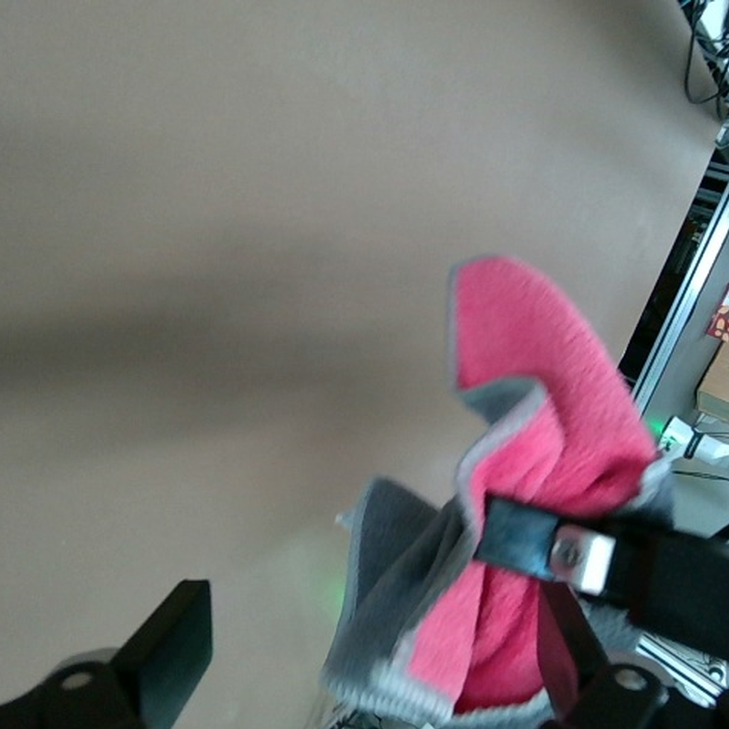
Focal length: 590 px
Measured against the claw, the towel near (547, 445) lies right.
To bring the jaws onto the towel near (547, 445) vertically in the wrist view, the gripper should travel 1.8 in up.
The estimated depth of the towel near (547, 445) from the camera is 5.7 in.
